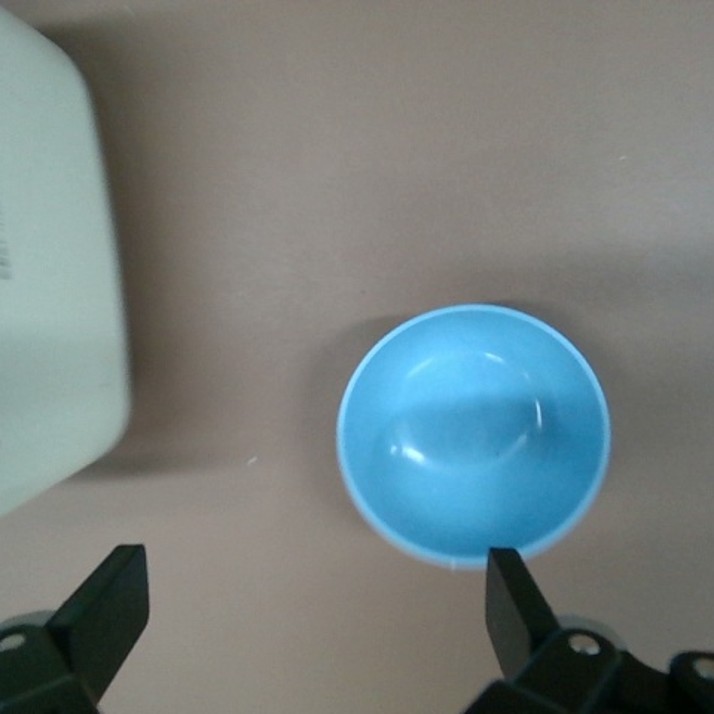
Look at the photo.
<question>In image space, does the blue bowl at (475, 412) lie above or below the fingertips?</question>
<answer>Above.</answer>
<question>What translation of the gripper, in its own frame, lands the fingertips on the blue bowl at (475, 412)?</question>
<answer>Right by 8.0 centimeters, then up by 2.0 centimeters, then forward by 16.7 centimeters.</answer>
